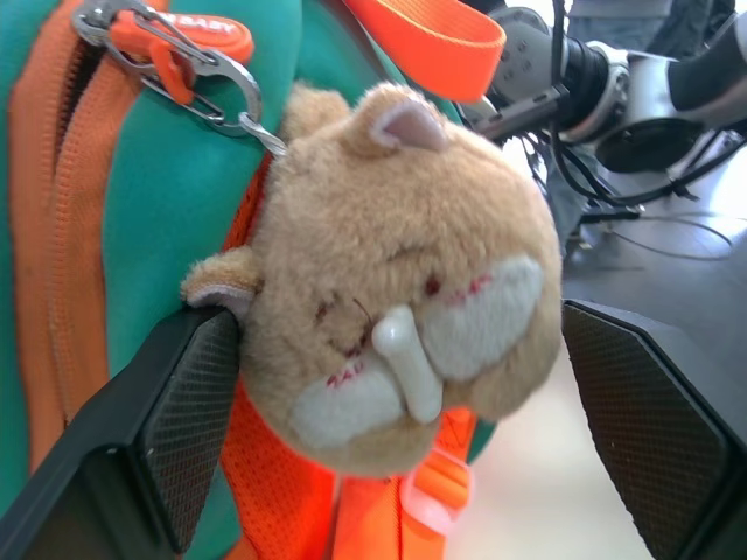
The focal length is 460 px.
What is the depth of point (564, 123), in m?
0.29
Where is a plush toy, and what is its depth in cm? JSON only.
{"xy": [392, 291], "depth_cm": 8.5}
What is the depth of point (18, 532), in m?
0.05
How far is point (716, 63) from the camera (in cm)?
26.6
